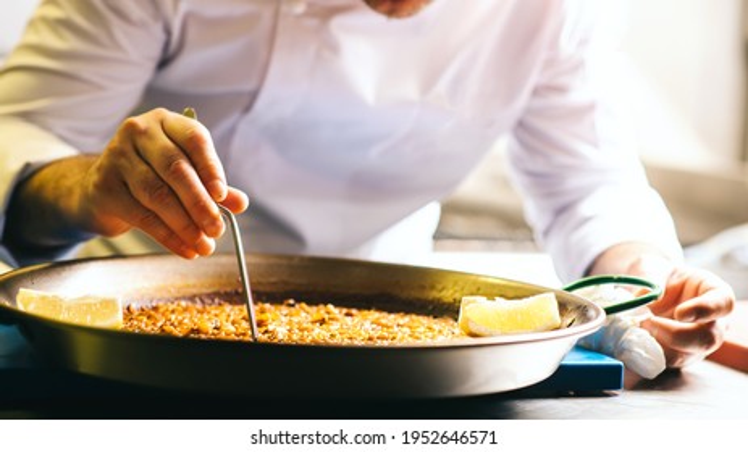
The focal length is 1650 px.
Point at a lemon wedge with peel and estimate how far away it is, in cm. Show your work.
Position in the image: (73, 307)
Opposite edges: (16, 299), (121, 315)
Apparent size = sqrt((121 - 16)**2 + (315 - 299)**2) = 106 px
Real size ~ 7.3 cm
Distance from the camera = focal length * real size / apparent size = 1650 * 7.3 / 106 = 113.6 cm
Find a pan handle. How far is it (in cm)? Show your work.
Position in the image: (624, 281)
Opposite edges: (564, 286), (661, 294)
Apparent size = sqrt((661 - 564)**2 + (294 - 286)**2) = 97 px
Real size ~ 7.0 cm
Distance from the camera = focal length * real size / apparent size = 1650 * 7.0 / 97 = 119.1 cm
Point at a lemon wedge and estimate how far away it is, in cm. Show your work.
Position in the image: (509, 315)
Opposite edges: (459, 318), (559, 313)
Apparent size = sqrt((559 - 459)**2 + (318 - 313)**2) = 100 px
Real size ~ 7.0 cm
Distance from the camera = focal length * real size / apparent size = 1650 * 7.0 / 100 = 115.5 cm
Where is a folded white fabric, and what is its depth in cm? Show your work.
Position in the image: (624, 333)
Opposite edges: (588, 288), (656, 375)
Apparent size = sqrt((656 - 588)**2 + (375 - 288)**2) = 110 px
Real size ~ 8.0 cm
Distance from the camera = focal length * real size / apparent size = 1650 * 8.0 / 110 = 120.0 cm
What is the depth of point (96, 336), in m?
1.003
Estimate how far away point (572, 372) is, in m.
1.147
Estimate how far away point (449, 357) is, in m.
1.013
